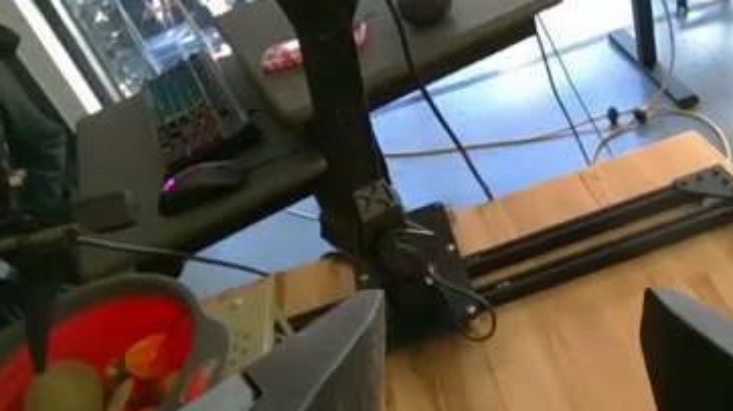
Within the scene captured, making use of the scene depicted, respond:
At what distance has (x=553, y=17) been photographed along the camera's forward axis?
332.5cm

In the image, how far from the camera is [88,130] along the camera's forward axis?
4.355 feet

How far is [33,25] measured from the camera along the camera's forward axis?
11.073 feet

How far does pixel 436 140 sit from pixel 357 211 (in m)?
2.156

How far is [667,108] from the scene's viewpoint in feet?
7.744

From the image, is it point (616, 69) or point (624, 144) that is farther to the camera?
point (616, 69)

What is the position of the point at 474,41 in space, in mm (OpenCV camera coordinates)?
(161, -242, 955)

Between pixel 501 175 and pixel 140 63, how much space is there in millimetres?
2187

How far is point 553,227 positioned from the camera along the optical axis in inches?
29.22

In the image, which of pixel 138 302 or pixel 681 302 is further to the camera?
pixel 138 302

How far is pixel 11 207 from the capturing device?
0.417 m

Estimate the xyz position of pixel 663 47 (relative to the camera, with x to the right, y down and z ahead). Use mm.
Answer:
(1302, -696, 2726)

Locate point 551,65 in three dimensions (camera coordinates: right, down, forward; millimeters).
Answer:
(855, -644, 2932)

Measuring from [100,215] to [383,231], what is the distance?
278mm

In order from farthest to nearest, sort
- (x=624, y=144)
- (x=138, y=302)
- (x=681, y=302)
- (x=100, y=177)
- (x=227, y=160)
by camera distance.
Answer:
(x=624, y=144) → (x=100, y=177) → (x=227, y=160) → (x=138, y=302) → (x=681, y=302)

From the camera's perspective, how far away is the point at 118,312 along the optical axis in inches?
21.59

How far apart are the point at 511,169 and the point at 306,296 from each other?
5.558 ft

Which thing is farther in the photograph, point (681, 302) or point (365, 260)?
point (365, 260)

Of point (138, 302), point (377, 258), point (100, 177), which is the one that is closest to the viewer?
point (138, 302)

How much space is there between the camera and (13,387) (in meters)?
0.515

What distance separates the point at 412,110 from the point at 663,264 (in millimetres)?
2456

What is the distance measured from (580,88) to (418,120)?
0.724m

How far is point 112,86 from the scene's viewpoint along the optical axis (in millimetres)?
3705
